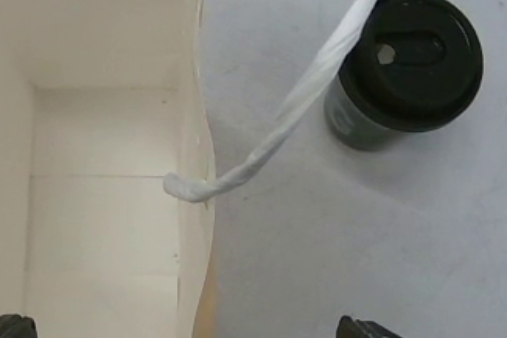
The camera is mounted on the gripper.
Going sideways, which direction moves the gripper away from the open paper bag seen at (x=3, y=161): right or left?
right
Given the open paper bag seen at (x=3, y=161), is the takeout coffee down or up from it in the picture?
up
Is the takeout coffee on the right-hand or left-hand side of the open paper bag seen at (x=3, y=161) in this picture?
right
